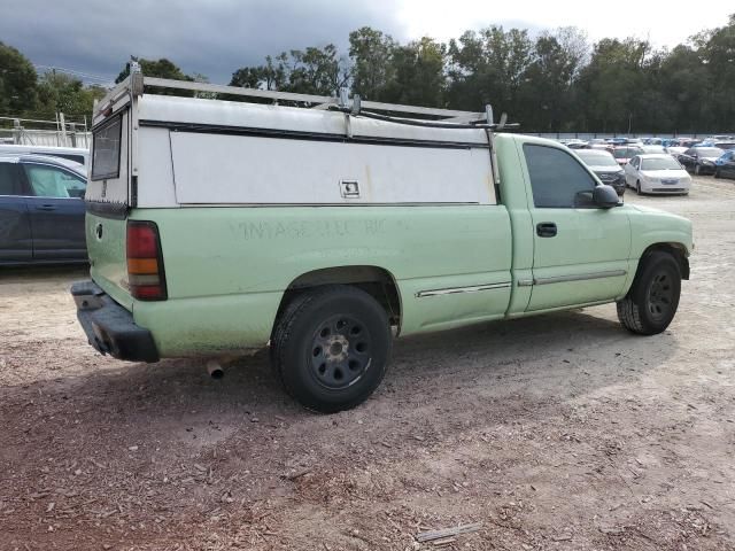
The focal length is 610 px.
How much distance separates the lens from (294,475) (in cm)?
327

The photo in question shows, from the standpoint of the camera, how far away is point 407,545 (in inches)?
106

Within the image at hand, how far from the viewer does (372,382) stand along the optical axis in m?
4.11

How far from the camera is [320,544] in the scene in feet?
8.91

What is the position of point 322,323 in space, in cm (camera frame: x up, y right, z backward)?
(-30, -28, -382)

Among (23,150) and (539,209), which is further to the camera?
(23,150)

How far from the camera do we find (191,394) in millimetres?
4320

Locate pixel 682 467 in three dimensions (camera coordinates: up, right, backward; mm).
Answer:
(-1073, 1759, -3404)

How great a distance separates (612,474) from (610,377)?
62.9 inches

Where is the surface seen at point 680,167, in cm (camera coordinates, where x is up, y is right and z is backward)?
(400, 1153, -2248)

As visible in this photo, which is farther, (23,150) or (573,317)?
(23,150)

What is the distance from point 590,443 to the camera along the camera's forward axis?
3656mm

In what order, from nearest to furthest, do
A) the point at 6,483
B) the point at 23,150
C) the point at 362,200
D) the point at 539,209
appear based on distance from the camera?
the point at 6,483 < the point at 362,200 < the point at 539,209 < the point at 23,150

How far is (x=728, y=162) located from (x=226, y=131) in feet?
98.3

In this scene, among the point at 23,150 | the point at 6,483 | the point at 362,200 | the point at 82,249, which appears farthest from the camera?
the point at 23,150

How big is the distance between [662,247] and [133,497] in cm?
513

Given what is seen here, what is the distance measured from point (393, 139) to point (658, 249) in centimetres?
325

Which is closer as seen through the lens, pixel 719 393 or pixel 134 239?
pixel 134 239

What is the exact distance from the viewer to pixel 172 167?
3385mm

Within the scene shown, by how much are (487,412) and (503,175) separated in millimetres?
1814

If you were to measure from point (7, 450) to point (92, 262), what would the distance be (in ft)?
4.76

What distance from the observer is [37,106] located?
49.5 metres

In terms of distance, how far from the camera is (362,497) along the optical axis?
121 inches
